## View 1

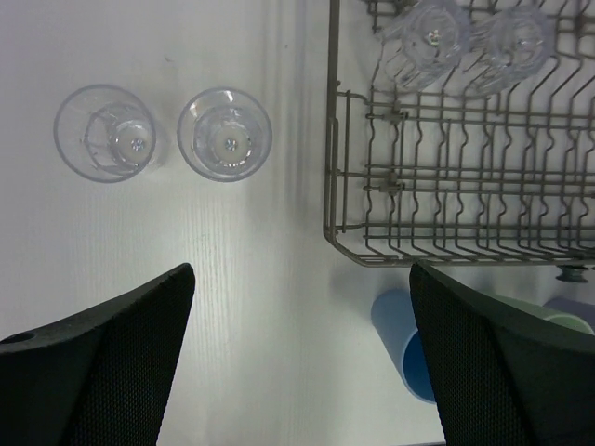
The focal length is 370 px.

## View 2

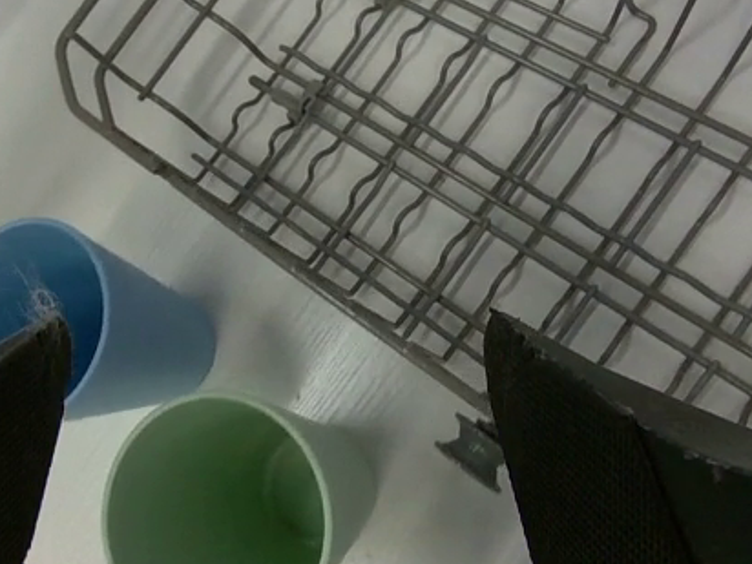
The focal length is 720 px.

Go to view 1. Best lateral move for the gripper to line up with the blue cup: right.
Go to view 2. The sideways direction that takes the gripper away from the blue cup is right.
